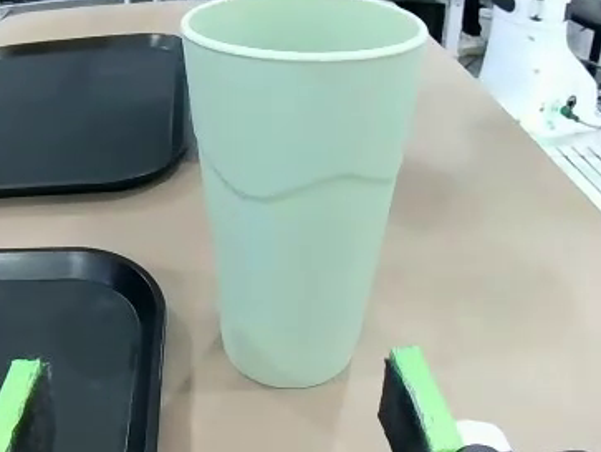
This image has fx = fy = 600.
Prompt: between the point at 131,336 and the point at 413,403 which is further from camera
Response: point at 131,336

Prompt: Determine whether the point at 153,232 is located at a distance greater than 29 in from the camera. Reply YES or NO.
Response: NO

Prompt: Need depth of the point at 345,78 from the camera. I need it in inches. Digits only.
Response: 6.8

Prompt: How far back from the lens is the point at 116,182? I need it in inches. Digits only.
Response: 15.2

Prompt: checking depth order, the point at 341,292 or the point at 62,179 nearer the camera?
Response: point at 341,292

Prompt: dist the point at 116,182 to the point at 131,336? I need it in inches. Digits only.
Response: 5.6

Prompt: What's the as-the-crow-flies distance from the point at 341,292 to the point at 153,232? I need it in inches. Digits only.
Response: 6.4

